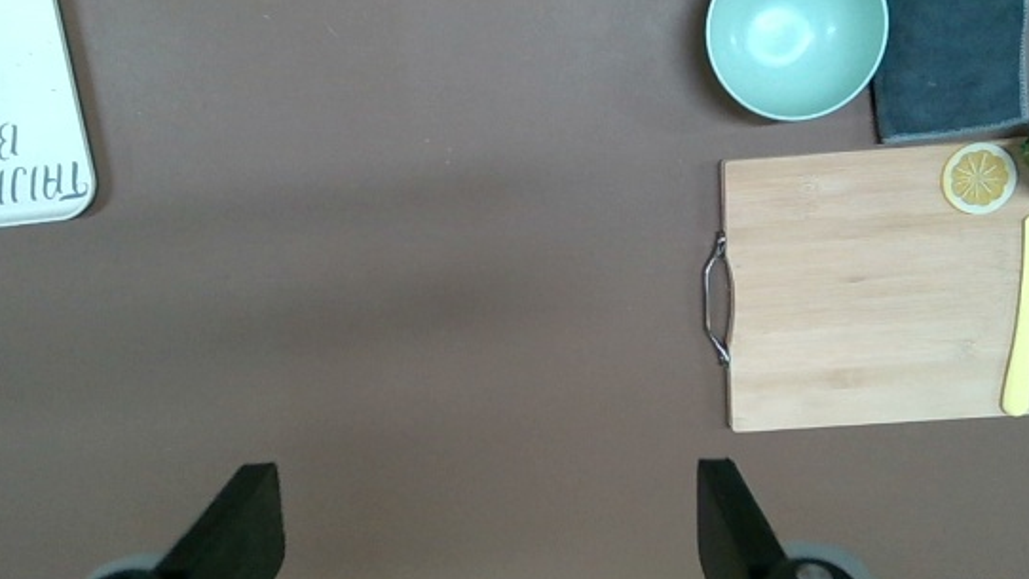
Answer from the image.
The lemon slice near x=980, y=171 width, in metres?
The real-world width of the lemon slice near x=980, y=171 is close to 0.059 m.
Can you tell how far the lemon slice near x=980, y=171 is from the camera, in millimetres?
The lemon slice near x=980, y=171 lies at roughly 585 mm from the camera.
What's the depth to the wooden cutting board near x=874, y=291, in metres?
In this image, the depth of the wooden cutting board near x=874, y=291 is roughly 0.607 m.
